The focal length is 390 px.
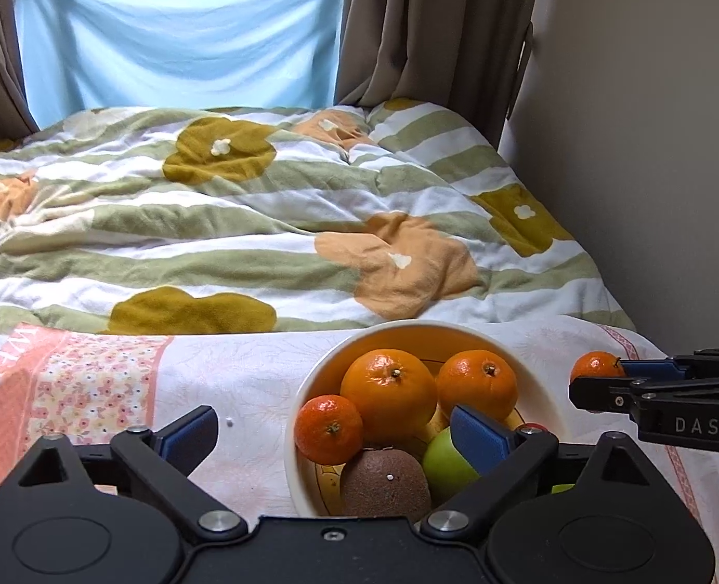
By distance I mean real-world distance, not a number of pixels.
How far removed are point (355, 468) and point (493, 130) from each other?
4.475 ft

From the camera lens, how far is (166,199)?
26.45 inches

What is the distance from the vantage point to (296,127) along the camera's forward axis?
38.10 inches

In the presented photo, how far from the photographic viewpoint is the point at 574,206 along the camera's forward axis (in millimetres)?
1007

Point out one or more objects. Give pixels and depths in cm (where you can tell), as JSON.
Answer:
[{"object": "wall", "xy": [652, 116]}, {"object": "small mandarin", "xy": [328, 428], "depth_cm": 19.4}, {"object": "cream bowl", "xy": [318, 367], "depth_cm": 24.3}]

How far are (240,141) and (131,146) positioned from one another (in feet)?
0.99

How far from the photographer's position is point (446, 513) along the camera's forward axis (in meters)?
0.06

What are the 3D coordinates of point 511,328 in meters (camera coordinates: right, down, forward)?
(0.150, 0.033, 0.361)

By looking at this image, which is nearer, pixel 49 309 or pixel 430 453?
pixel 430 453

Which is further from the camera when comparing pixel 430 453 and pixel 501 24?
pixel 501 24

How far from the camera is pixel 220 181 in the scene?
72.3 cm

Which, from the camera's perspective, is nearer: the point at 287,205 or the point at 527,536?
the point at 527,536

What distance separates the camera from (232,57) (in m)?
1.11

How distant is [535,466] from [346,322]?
473mm

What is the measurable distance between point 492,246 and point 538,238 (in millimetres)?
130

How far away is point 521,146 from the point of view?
120.2 centimetres

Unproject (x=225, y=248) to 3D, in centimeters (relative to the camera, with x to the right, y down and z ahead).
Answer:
(-21.7, -7.4, 60.6)

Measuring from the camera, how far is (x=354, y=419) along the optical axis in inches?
8.00
